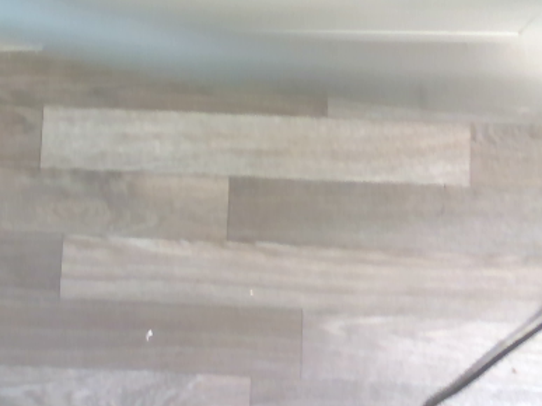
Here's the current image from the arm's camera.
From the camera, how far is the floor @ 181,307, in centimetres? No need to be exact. 88 centimetres.
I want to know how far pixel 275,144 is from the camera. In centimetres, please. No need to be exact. 90 centimetres.
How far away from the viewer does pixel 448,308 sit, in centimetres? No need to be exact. 90 centimetres.
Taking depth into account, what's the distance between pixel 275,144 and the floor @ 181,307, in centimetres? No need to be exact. 20 centimetres.
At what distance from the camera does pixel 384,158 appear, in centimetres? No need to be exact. 90 centimetres.
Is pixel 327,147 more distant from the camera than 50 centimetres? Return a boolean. True
